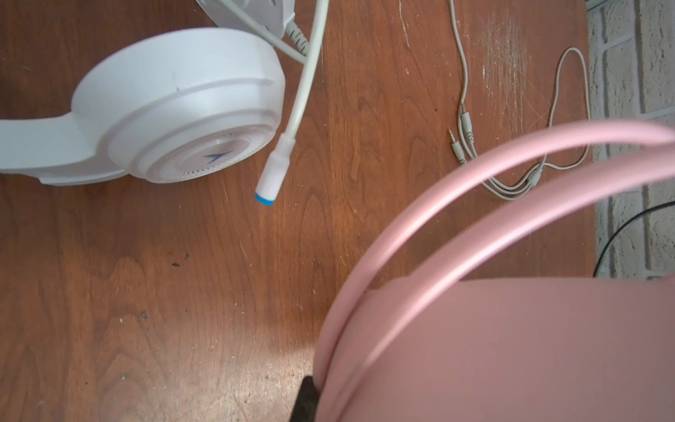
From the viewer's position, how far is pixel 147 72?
97 millimetres

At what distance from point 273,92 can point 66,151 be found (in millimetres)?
91

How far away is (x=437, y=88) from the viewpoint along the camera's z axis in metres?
0.330

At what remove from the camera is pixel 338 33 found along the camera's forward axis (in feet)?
0.858

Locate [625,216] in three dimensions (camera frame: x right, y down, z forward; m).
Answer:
(0.562, 0.012, 0.561)

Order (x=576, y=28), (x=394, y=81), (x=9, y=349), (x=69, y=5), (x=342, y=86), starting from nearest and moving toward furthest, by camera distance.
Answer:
1. (x=9, y=349)
2. (x=69, y=5)
3. (x=342, y=86)
4. (x=394, y=81)
5. (x=576, y=28)

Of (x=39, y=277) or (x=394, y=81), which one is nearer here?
(x=39, y=277)

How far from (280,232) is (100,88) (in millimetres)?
138

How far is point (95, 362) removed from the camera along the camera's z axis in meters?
0.149

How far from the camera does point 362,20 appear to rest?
27.7 centimetres

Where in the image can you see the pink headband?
[530,358]

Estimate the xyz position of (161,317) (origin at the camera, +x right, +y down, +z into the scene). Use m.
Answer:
(-0.116, 0.066, 0.169)

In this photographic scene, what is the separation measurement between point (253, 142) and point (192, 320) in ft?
0.397

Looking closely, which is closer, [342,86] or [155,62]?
[155,62]

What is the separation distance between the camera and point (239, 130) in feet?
0.416

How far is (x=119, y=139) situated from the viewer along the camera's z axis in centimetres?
10.7

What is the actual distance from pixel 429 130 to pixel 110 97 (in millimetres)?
291

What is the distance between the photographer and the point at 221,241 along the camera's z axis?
192 mm
